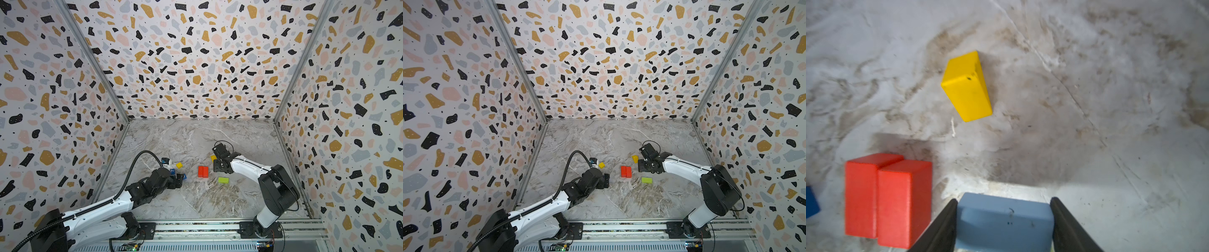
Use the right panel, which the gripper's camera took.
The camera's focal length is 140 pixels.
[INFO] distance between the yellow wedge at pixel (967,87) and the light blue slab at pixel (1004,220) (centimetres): 9.0
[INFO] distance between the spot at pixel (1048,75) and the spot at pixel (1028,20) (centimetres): 4.9
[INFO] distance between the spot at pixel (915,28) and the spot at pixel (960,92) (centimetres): 8.5
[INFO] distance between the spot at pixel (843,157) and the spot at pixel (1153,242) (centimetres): 31.2
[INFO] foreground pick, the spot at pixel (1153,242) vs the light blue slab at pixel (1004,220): light blue slab at pixel (1004,220)
